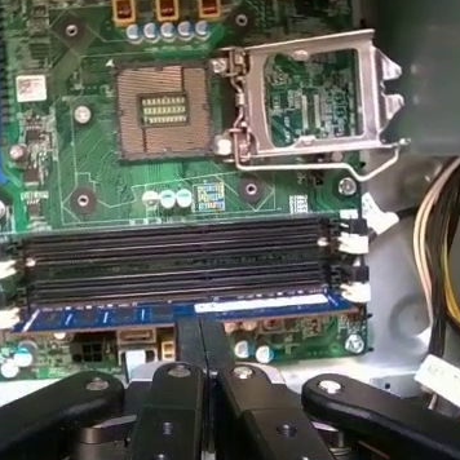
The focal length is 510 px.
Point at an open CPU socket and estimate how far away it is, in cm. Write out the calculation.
Pixel: (163, 109)
Opposite edges: (161, 63), (166, 158)
Size in the image = sqrt((166 - 161)^2 + (158 - 63)^2) = 95 px
True size ≈ 4.2 cm
Distance = focal length * true size / size in the image = 510 * 4.2 / 95 = 22.5 cm
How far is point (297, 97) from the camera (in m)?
0.227
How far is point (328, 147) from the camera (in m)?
0.207
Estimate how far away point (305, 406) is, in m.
0.105
